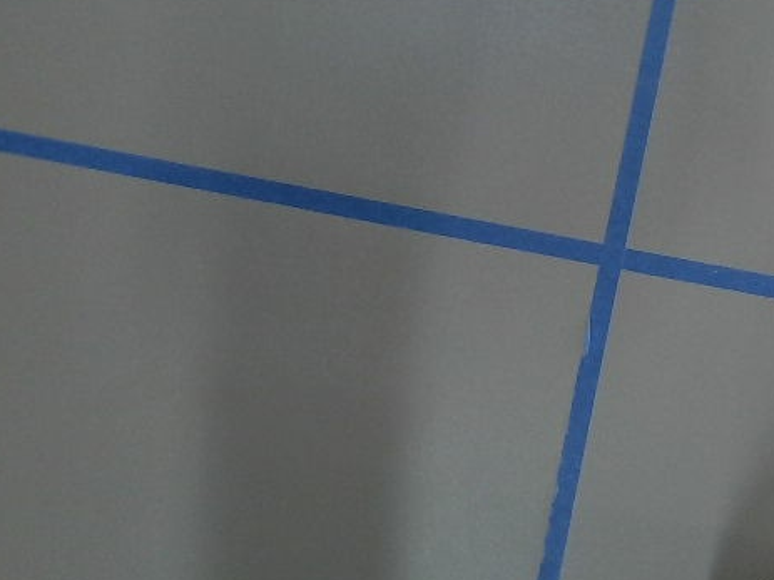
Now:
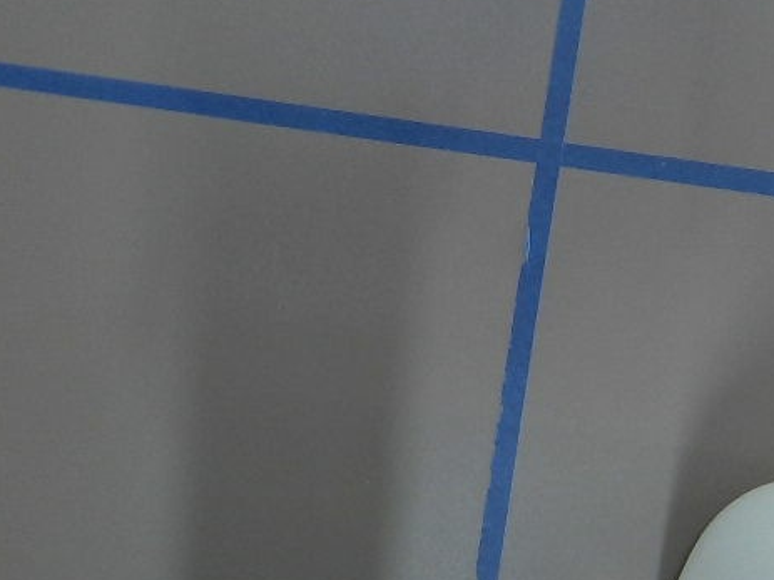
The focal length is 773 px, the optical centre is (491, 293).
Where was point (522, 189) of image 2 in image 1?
[584, 289]
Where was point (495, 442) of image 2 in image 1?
[549, 519]
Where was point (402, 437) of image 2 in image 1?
[463, 511]
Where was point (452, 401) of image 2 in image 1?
[511, 481]
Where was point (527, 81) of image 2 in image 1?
[594, 190]
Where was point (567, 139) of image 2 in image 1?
[629, 245]
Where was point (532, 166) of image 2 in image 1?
[595, 268]
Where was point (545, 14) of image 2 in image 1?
[614, 130]
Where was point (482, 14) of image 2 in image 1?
[556, 127]
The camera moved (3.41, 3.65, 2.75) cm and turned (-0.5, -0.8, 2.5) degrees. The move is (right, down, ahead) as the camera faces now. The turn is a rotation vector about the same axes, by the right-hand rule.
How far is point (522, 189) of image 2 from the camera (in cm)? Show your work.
Same point in image 1: (584, 289)
Lens distortion: small
With the camera's turn undone = (584, 289) rotated by (0.5, 0.8, -2.5) degrees = (595, 278)
Parallax in y = 278 − 189 = 89 px
Pixels from centre = 278 − 293 = -15 px
Depth = (focal length × move down − pixels from centre × move ahead) / parallax = (773 × 3.65 − (-15) × 2.75) / 89 = (2821.45 − (-41.25)) / 89 = 2862.7 / 89 = 32.2 cm
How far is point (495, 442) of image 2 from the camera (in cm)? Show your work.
Same point in image 1: (549, 519)
Lens distortion: small
With the camera's turn undone = (549, 519) rotated by (0.5, 0.8, -2.5) degrees = (569, 509)
Parallax in x = 569 − 495 = 74 px
Pixels from centre = 569 − 491 = 78 px
Depth = (focal length × move right − pixels from centre × move ahead) / parallax = (773 × 3.41 − 78 × 2.75) / 74 = (2635.93 − 214.5) / 74 = 2421.43 / 74 = 32.7 cm
